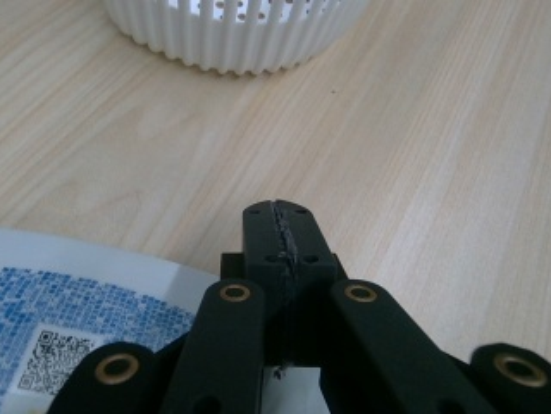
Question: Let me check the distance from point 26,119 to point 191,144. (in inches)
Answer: around 2.5 inches

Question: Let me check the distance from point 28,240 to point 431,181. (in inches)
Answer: around 5.9 inches

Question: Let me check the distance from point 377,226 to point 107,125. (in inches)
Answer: around 4.4 inches

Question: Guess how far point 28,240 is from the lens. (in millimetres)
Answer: around 110 millimetres

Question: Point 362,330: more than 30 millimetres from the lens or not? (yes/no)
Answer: yes

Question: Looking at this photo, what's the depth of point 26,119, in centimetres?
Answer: around 13.3 centimetres

